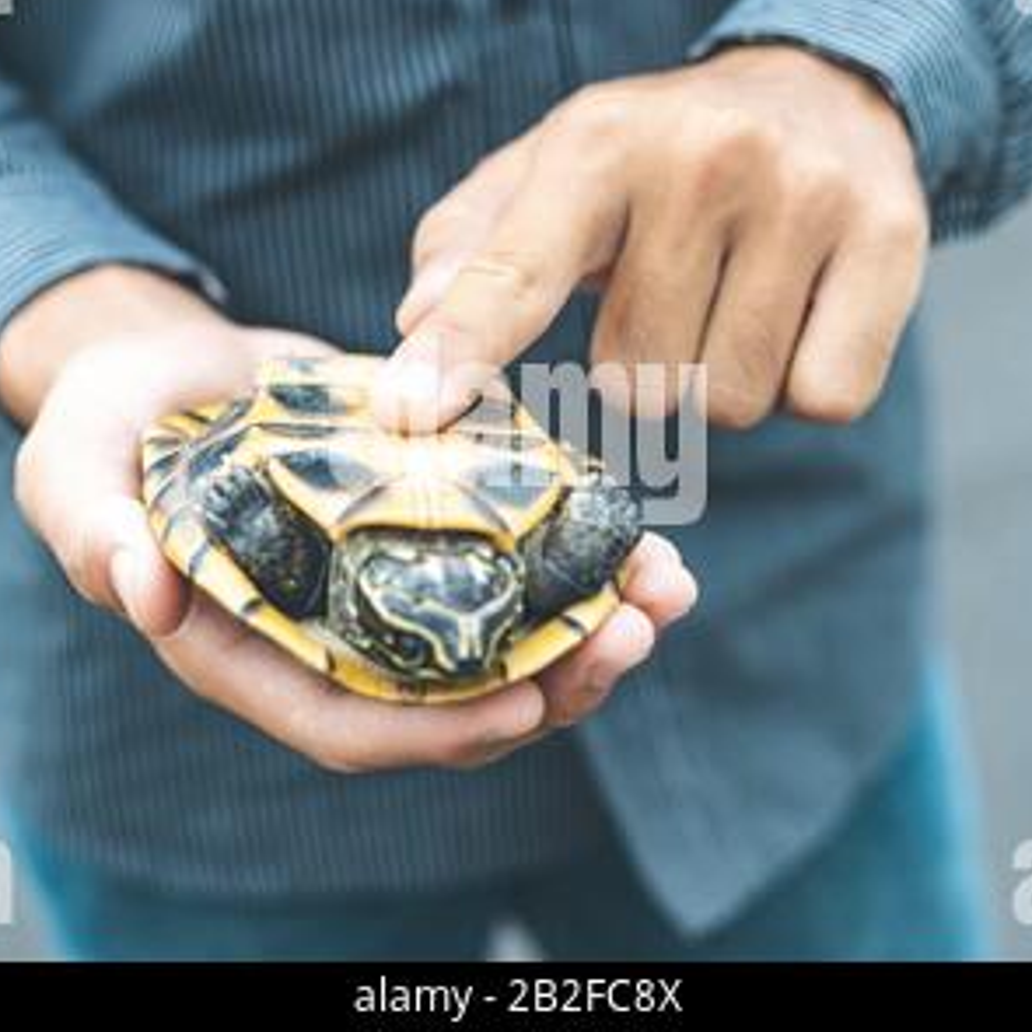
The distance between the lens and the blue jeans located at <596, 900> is 88.2 centimeters.
